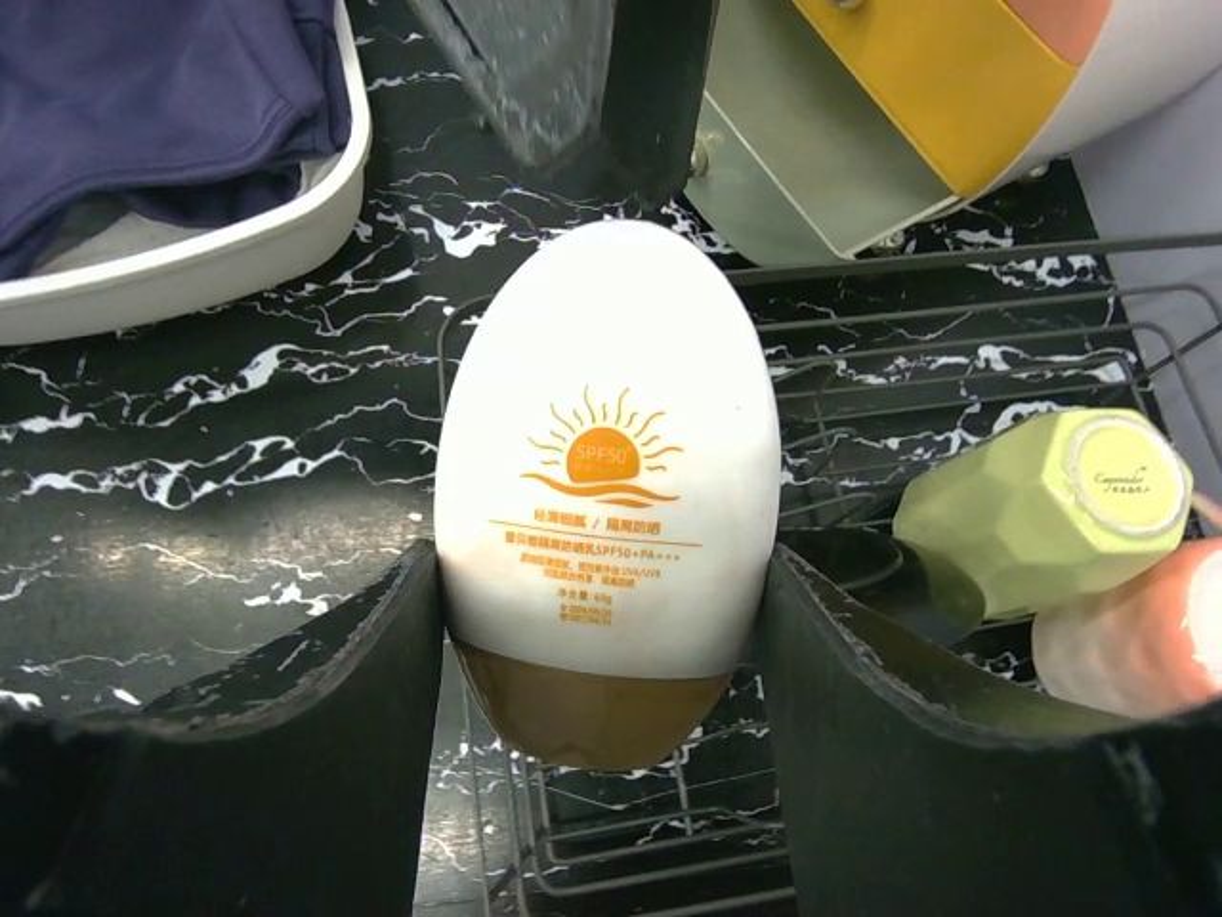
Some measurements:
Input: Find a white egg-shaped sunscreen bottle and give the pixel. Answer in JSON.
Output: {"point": [608, 478]}
